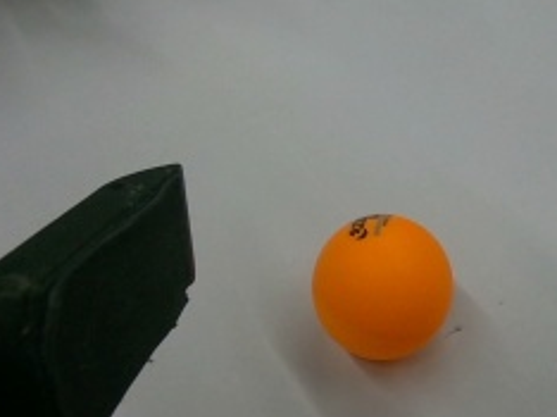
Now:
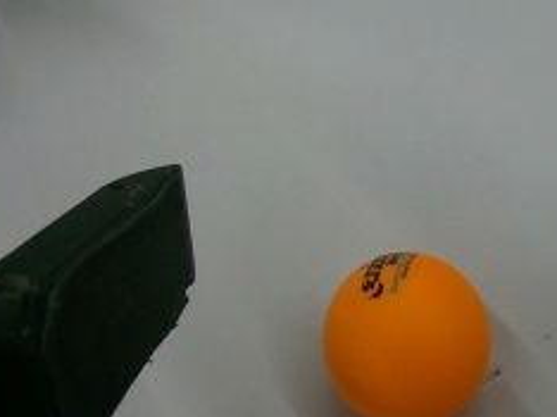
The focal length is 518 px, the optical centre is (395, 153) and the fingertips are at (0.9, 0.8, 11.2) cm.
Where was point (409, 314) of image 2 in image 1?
[388, 251]
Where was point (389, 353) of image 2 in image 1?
[370, 282]
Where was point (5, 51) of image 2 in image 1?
[19, 59]
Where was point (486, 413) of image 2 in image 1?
[447, 359]
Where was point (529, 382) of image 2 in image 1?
[484, 336]
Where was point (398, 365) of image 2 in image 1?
[377, 292]
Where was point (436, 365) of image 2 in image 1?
[408, 294]
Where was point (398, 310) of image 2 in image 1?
[379, 248]
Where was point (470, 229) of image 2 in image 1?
[436, 218]
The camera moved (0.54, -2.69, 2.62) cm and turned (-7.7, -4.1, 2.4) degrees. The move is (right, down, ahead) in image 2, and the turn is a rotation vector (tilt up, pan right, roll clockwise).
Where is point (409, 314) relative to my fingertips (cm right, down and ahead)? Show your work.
Same point in image 1: (388, 251)
Lens distortion: small
With the camera's turn undone = (388, 251) rotated by (7.7, 4.1, -2.4) degrees = (428, 180)
Disparity in y = 180 − 314 = -134 px
Pixels from centre = 180 − 153 = 27 px
Depth = (focal length × move down − pixels from centre × move ahead) ÷ disparity = (518 × (-2.69) − 27 × 2.62) ÷ (-134) = (-1393.42 − 70.74) ÷ (-134) = -1464.16 ÷ (-134) = 10.9 cm
Right of the camera = (x − centre x) × depth ÷ focal length = (409 − 395) × 10.9 ÷ 518 = 0.3 cm
Down from the camera = (y − centre y) × depth ÷ focal length = (314 − 153) × 10.9 ÷ 518 = 3.4 cm
Offset = (right, down, depth) − fingertips = (0.3, 3.4, 10.9) − (0.9, 0.8, 11.2) = (-0.6, 2.6, -0.3) cm
Between the fingers? no
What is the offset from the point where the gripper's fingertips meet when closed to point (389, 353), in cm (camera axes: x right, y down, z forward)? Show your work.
Same point in image 1: (370, 282)
Lens distortion: small
With the camera's turn undone = (370, 282) rotated by (7.7, 4.1, -2.4) degrees = (411, 210)
Disparity in y = 210 − 353 = -143 px
Pixels from centre = 210 − 153 = 57 px
Depth = (focal length × move down − pixels from centre × move ahead) ÷ disparity = (518 × (-2.69) − 57 × 2.62) ÷ (-143) = (-1393.42 − 149.34) ÷ (-143) = -1542.76 ÷ (-143) = 10.8 cm
Right of the camera = (x − centre x) × depth ÷ focal length = (389 − 395) × 10.8 ÷ 518 = -0.1 cm
Down from the camera = (y − centre y) × depth ÷ focal length = (353 − 153) × 10.8 ÷ 518 = 4.2 cm
Offset = (right, down, depth) − fingertips = (-0.1, 4.2, 10.8) − (0.9, 0.8, 11.2) = (-1.0, 3.4, -0.4) cm
Between the fingers? no
